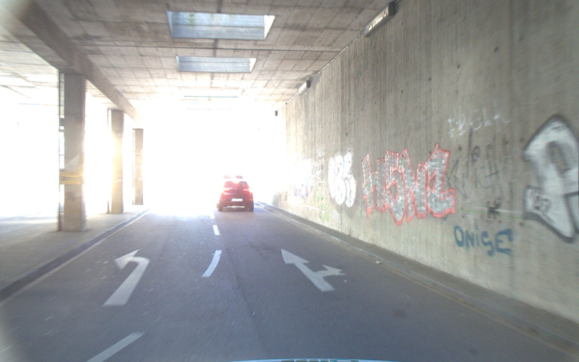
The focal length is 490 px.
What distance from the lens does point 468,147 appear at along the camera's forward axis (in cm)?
737

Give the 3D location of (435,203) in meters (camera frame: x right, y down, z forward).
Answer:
(2.42, 0.41, 8.36)

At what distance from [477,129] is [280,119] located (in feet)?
59.4

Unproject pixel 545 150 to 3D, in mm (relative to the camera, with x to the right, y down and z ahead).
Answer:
(2939, -303, 5683)

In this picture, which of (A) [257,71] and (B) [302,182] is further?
(B) [302,182]

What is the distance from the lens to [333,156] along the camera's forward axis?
14779 millimetres

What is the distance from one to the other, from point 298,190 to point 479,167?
1351 cm

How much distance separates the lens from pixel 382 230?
10.8 meters

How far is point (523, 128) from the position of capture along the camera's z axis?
609 cm

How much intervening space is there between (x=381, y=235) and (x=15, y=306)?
7.20 metres

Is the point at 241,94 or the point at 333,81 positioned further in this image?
the point at 241,94

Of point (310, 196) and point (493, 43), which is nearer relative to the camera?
point (493, 43)

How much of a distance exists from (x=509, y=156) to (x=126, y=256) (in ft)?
25.1

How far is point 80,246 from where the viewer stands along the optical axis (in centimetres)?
1084

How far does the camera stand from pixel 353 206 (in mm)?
12864

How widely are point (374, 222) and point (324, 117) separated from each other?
543 centimetres

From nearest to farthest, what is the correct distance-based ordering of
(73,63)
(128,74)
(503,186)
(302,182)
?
(503,186)
(73,63)
(128,74)
(302,182)

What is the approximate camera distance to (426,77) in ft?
28.6

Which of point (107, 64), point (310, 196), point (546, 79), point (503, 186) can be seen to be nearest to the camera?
point (546, 79)

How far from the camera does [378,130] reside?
10989 millimetres

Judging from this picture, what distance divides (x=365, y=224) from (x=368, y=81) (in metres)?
3.28

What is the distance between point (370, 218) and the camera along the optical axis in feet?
37.8

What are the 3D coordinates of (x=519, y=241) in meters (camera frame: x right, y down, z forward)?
(2.84, 0.76, 6.13)
